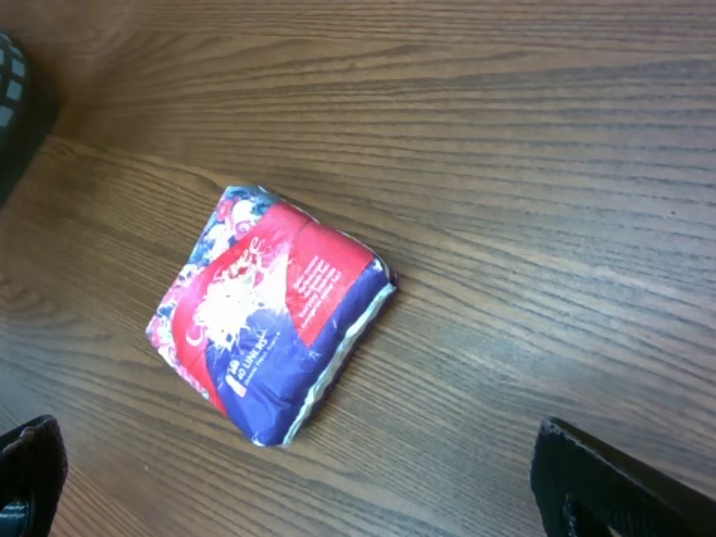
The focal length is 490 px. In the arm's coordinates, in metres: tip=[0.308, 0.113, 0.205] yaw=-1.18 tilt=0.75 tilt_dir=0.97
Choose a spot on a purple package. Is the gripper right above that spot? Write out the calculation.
Purple package: pixel (278, 296)
Spot straight below the gripper: (465, 386)
Gap right in the picture ≈ -0.094 m
Gap up in the picture ≈ 0.052 m
Picture right, in the arm's axes = (cos(yaw), sin(yaw)) = (cos(-1.18), sin(-1.18)) = (0.381, -0.925)
Picture up, in the arm's axes = (-sin(yaw), cos(yaw)) = (0.925, 0.381)
Move = gap right × picture right + gap up × picture up = -0.094 × (0.381, -0.925) + 0.052 × (0.925, 0.381) = (0.012, 0.107) m
Target = tip + move = (0.308, 0.113) + (0.012, 0.107) = (0.320, 0.220) m
Length of the move = √(0.012² + 0.107²) = 0.108 m
Lined up (within 0.02 m)? 0.108 ≥ 0.02, so no
